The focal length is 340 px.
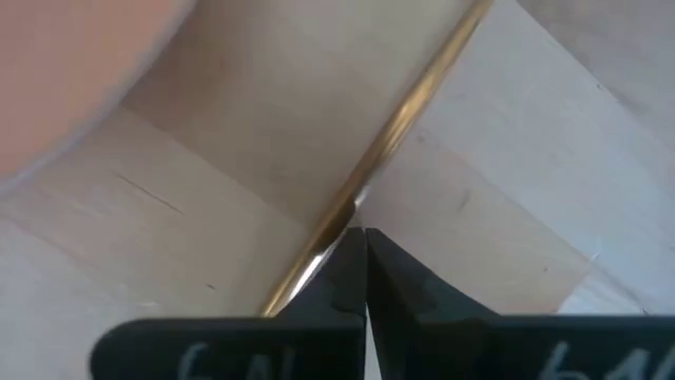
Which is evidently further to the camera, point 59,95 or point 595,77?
point 595,77

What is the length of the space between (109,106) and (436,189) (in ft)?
0.343

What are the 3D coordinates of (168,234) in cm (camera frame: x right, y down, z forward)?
(-5.4, 1.4, 10.8)

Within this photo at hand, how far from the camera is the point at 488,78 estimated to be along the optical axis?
0.112 m

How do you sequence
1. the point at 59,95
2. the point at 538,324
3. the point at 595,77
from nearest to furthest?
the point at 538,324
the point at 59,95
the point at 595,77

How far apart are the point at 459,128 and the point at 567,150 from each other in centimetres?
4.2

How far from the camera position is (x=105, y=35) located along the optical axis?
0.310 ft

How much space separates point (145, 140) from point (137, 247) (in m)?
0.034

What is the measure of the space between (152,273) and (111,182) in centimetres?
3.2

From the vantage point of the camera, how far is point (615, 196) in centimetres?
12.5

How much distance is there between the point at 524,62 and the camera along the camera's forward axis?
113 mm

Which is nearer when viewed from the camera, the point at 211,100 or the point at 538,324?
the point at 538,324

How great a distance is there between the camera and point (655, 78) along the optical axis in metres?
0.120

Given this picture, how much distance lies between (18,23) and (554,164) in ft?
0.559

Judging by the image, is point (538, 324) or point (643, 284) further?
point (643, 284)

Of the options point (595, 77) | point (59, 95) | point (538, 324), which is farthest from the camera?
point (595, 77)

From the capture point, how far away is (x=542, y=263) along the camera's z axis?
126mm

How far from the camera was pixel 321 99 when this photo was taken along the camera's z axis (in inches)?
4.22

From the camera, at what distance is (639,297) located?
13.4cm

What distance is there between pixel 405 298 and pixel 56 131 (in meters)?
0.106

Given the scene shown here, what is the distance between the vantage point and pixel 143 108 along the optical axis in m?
0.100

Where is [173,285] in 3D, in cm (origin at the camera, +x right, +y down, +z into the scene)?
(-5.3, 3.1, 11.1)

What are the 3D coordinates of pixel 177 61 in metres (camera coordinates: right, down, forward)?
(-0.046, -0.037, 0.099)
